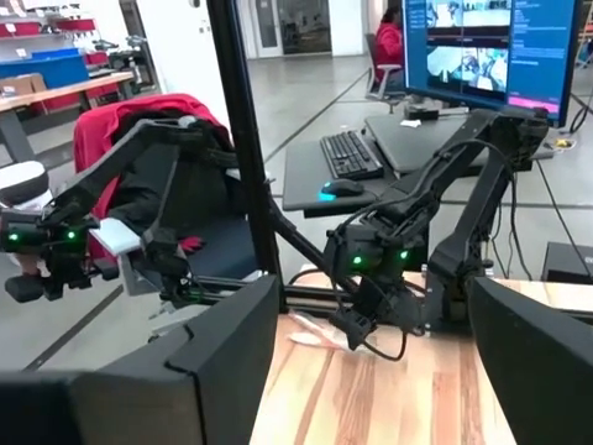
The distance from the camera to pixel (549, 77) is 33.8 in.
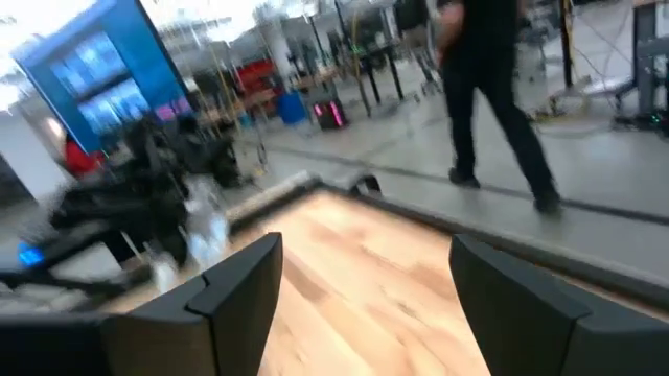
The distance from the camera to pixel (561, 269) is 15.3 in.
